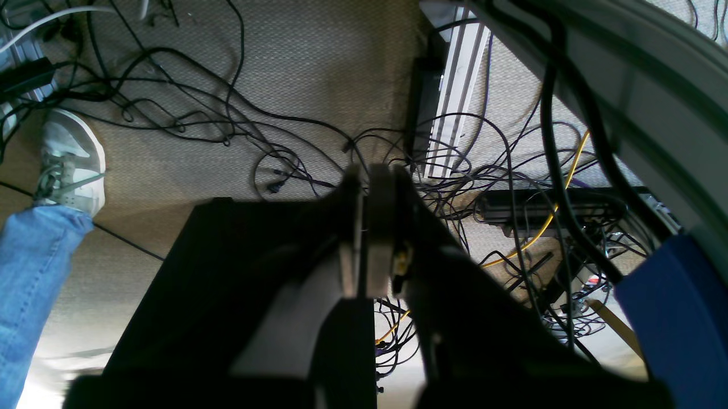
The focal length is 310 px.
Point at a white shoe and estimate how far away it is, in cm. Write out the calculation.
Pixel: (71, 151)
Endpoints: (69, 207), (79, 118)
Size in the image = sqrt((79 - 69)^2 + (207 - 118)^2) = 90 px
Physical size: about 20.0 cm
Distance from the camera = focal length * physical size / size in the image = 310 * 20.0 / 90 = 68.9 cm
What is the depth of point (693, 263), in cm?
12.5
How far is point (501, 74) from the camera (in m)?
0.600
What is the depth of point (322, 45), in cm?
54.7
